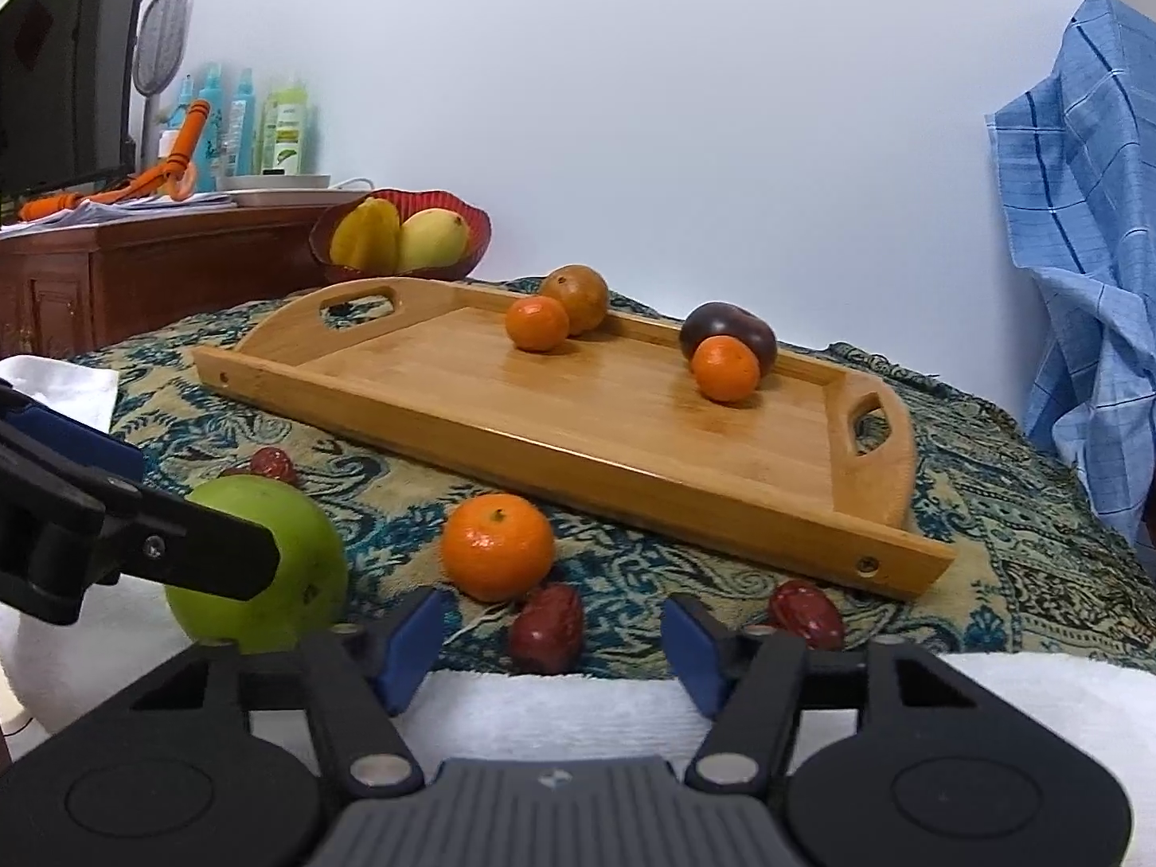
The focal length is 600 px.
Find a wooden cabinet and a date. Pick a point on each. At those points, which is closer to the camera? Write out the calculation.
Wooden cabinet: pixel (126, 268), depth ≈ 46.3 cm
Date: pixel (548, 626), depth ≈ 16.5 cm
Comparison: 16.5 < 46.3
Answer: date
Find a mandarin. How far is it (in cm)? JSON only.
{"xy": [497, 547], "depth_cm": 18.2}
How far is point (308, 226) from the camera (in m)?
0.679
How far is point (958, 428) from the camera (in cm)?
42.1
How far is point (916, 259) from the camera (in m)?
0.650
